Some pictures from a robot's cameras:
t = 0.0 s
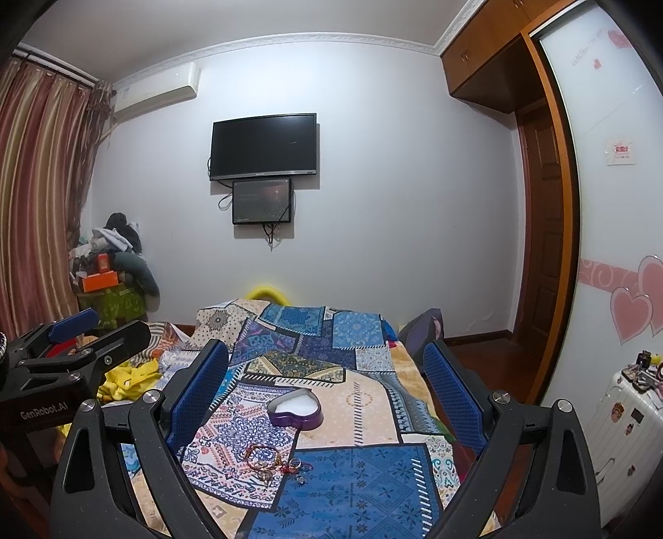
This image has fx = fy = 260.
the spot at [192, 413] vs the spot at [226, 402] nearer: the spot at [192, 413]
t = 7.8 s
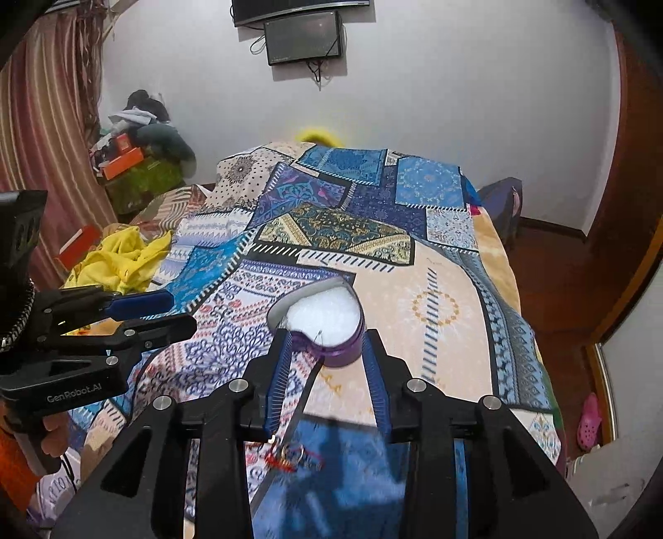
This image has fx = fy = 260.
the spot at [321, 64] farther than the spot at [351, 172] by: 0.9 feet
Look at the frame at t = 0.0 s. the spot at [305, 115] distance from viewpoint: 4.8 feet
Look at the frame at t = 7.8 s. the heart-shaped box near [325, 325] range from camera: 0.8 feet
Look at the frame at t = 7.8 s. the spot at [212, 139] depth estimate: 4.6 feet
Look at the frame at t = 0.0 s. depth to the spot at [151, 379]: 2.0 feet
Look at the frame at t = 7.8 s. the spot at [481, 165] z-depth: 3.9 feet
